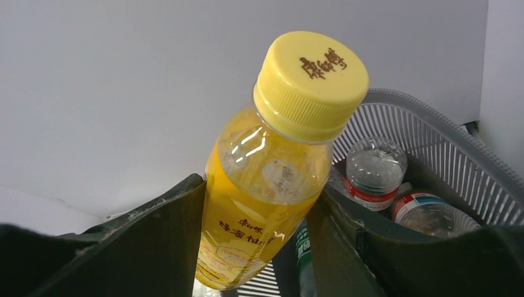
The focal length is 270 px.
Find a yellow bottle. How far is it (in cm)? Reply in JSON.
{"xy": [268, 166], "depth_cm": 9.4}
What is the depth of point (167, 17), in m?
0.365
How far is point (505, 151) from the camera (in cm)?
41.7
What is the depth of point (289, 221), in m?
0.108
